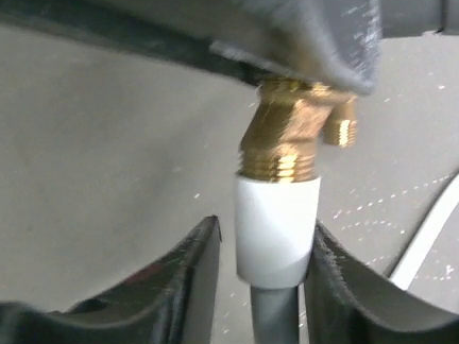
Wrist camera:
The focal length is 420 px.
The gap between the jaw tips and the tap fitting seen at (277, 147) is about 5.5 cm.
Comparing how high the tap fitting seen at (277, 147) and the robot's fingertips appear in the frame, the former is higher.
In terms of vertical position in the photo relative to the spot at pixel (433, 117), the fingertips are further down.
